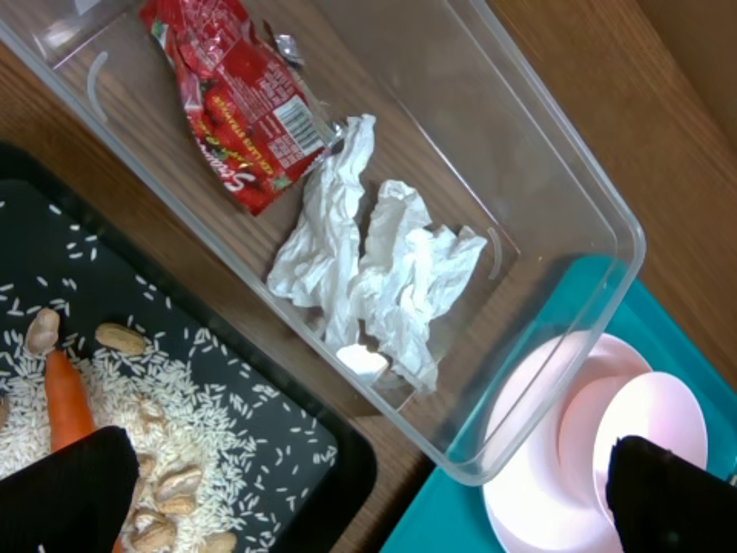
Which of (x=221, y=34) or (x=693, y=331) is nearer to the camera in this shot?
(x=221, y=34)

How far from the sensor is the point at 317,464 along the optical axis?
1.030 ft

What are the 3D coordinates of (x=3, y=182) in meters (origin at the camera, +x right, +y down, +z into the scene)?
(-0.187, -0.048, 0.256)

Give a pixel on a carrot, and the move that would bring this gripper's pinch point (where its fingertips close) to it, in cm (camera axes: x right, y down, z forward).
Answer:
(68, 400), offset (-14.9, 2.7, 15.1)

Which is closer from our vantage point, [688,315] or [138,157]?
[138,157]

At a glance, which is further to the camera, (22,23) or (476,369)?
(476,369)

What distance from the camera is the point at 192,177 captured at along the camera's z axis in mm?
292

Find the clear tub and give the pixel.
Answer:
(556, 154)

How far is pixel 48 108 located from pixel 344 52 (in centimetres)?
17.8

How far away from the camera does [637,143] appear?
1.428 ft

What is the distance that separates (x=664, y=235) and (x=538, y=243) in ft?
0.532

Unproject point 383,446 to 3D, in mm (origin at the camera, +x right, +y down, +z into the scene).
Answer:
(10, 114, 335)

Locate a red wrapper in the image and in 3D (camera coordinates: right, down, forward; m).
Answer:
[241,108], at (-0.072, -0.095, 0.282)

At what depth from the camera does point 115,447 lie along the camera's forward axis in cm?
9.0

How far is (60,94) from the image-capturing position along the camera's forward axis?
0.239m

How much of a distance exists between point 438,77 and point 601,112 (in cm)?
19.2

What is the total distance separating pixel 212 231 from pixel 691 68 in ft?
1.497

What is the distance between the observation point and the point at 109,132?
0.258m

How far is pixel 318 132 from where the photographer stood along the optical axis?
0.279m

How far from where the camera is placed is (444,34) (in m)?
0.277
